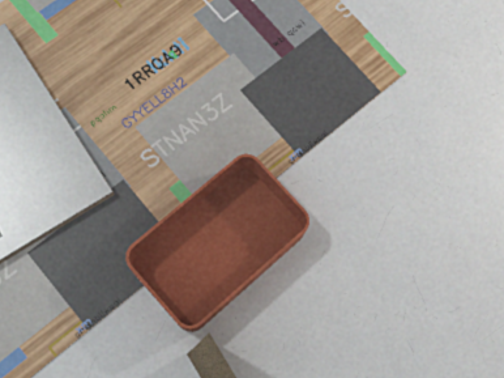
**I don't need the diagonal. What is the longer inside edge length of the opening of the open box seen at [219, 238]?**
Roughly 143 mm

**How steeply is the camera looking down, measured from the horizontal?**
Roughly 74 degrees

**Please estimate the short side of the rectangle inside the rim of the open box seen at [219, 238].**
Roughly 86 mm

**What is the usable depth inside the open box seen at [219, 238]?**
Roughly 36 mm

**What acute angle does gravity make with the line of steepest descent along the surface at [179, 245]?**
Roughly 90 degrees

